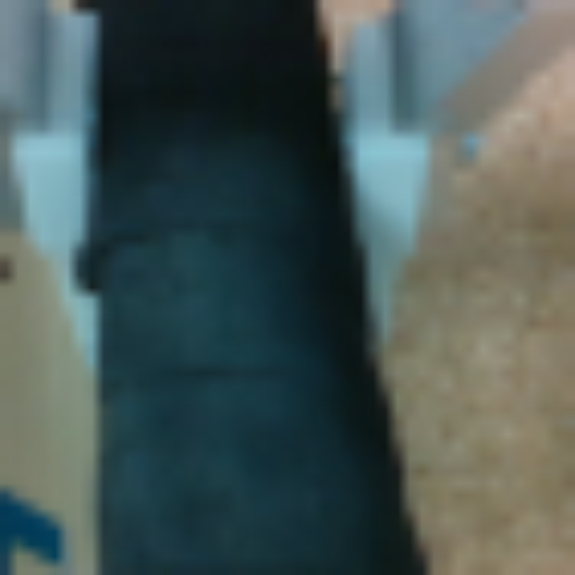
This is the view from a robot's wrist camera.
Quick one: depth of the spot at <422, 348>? Estimated at 28.8cm.
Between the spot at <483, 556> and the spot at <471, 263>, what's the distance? Close to 6.9cm.
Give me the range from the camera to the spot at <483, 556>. Around 26.0cm.
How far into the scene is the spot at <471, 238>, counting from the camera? Estimated at 29.8cm.
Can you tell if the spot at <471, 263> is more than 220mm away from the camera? yes
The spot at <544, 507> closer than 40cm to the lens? yes
